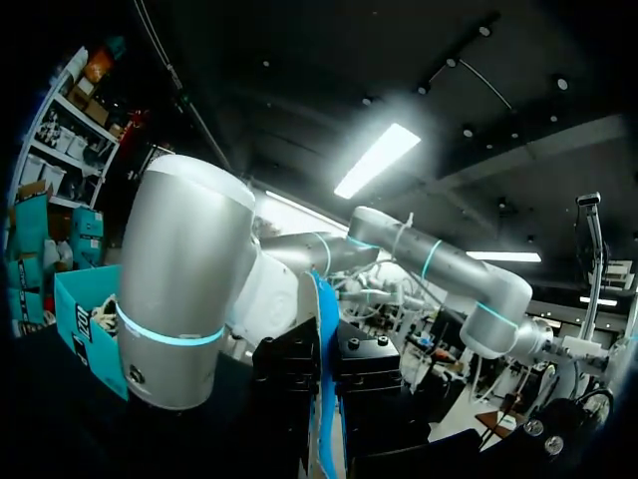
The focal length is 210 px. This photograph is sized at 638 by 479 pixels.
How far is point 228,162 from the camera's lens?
3.82 meters

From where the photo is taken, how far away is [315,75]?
171.3 centimetres

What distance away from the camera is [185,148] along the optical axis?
313.1cm

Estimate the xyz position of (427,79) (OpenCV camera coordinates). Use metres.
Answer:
(0.914, -1.482, 1.271)

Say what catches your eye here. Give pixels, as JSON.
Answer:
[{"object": "insole", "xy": [322, 320]}]

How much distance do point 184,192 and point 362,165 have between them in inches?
89.70

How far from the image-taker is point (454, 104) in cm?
137.2

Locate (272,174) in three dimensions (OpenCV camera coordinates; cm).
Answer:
(-111.4, -152.2, 423.1)

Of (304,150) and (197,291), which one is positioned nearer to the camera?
(197,291)

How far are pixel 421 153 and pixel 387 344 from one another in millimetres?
2748

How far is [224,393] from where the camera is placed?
41.4cm

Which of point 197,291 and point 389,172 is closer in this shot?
point 197,291

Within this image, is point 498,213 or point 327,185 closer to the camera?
point 498,213

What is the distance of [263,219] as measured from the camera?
4386mm

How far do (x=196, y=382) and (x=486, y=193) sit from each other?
3.31 meters

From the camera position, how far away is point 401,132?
57.77 inches

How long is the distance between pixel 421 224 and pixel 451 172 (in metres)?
2.04

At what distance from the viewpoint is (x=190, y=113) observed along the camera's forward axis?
236.3 centimetres
